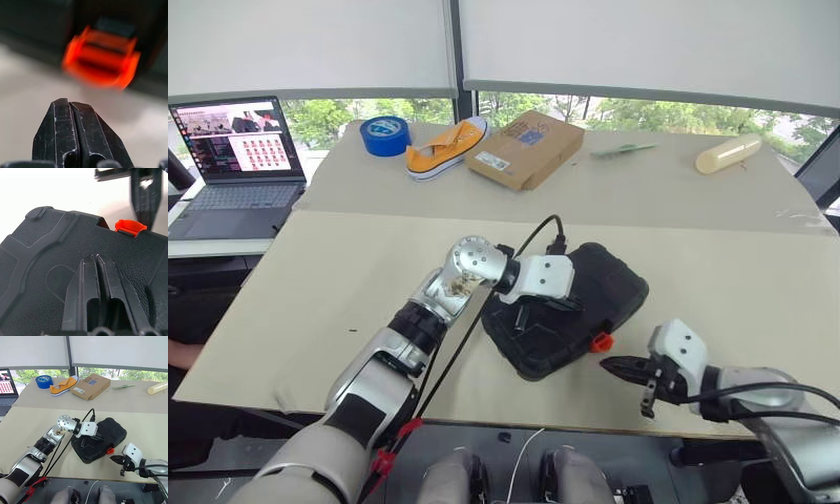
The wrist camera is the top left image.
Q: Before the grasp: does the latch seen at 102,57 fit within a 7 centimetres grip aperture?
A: yep
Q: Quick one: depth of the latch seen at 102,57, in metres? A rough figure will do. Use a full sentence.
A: Seen from the camera, the latch seen at 102,57 lies at a depth of 0.09 metres.
